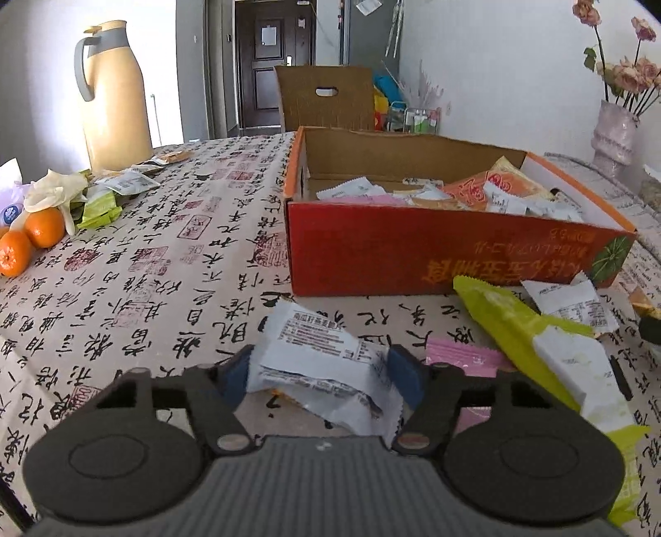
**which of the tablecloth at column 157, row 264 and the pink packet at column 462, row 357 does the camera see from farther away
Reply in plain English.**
From the camera's viewpoint, the farther of the tablecloth at column 157, row 264 and the pink packet at column 462, row 357 is the tablecloth.

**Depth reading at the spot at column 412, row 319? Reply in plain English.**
The spot at column 412, row 319 appears at a camera distance of 19 cm.

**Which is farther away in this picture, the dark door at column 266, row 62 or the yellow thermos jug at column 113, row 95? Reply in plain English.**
Between the dark door at column 266, row 62 and the yellow thermos jug at column 113, row 95, the object deeper in the scene is the dark door.

